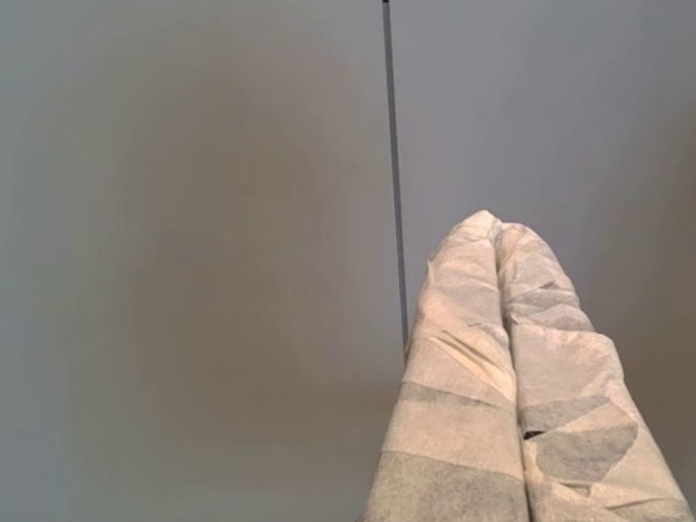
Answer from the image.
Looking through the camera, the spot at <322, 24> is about 48.4 centimeters away.
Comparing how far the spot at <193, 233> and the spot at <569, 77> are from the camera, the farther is the spot at <193, 233>.
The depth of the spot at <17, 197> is 58.6 centimeters.
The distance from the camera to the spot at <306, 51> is 49.6 centimeters.
